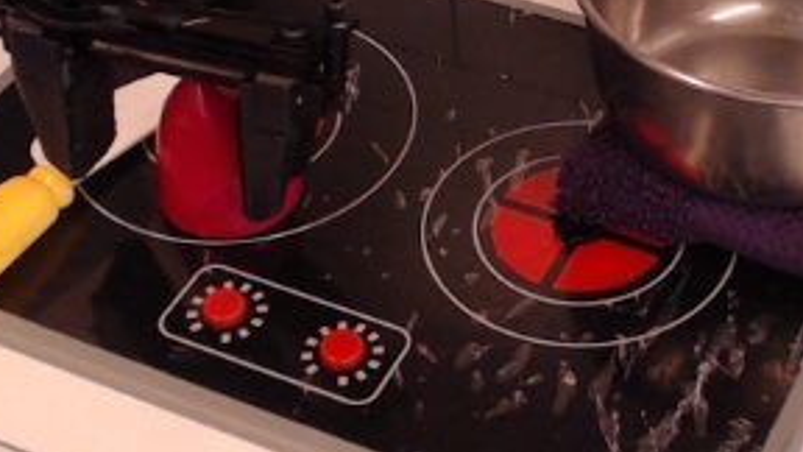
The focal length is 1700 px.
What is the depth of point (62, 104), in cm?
45.2
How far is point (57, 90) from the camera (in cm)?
44.7
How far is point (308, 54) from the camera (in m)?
0.434
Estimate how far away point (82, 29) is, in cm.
44.5
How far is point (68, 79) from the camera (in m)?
0.451
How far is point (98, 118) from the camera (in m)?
0.476
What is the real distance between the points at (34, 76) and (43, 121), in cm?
1.5
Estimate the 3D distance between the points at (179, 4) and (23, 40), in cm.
4.7
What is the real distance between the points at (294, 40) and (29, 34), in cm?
6.9
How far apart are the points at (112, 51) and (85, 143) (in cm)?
3.6
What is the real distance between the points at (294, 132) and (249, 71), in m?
0.019
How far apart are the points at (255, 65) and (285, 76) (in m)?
0.013
